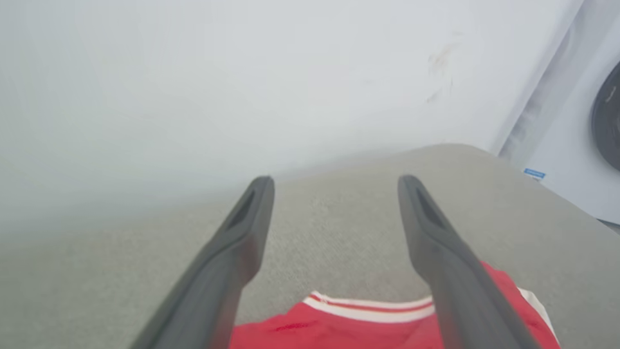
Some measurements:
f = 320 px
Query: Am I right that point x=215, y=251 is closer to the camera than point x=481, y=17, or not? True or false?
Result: True
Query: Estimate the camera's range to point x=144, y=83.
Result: 38.4 centimeters
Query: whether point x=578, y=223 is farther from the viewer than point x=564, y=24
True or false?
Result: False
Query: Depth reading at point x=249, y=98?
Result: 45.1 centimeters
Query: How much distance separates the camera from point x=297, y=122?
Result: 50.9 centimeters
